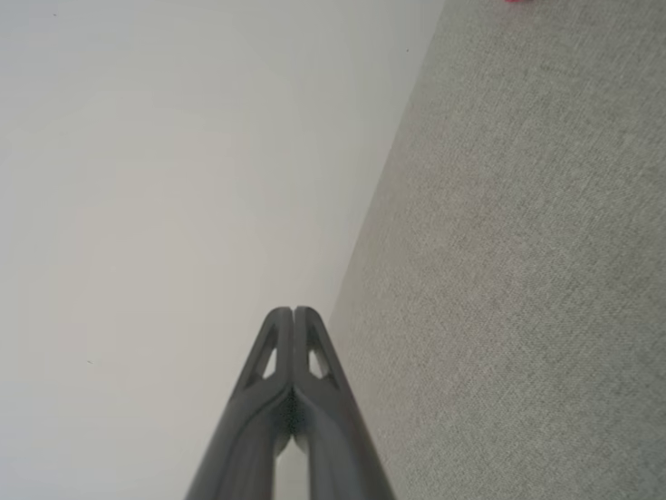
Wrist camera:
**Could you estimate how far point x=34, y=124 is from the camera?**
That's 46.8 centimeters.

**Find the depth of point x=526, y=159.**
21.3 centimeters.

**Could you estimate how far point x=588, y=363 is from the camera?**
Around 16.8 centimeters.

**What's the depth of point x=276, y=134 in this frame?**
Roughly 56.6 centimeters.

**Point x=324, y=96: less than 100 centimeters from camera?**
Yep

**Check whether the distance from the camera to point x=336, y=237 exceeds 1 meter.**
Nope

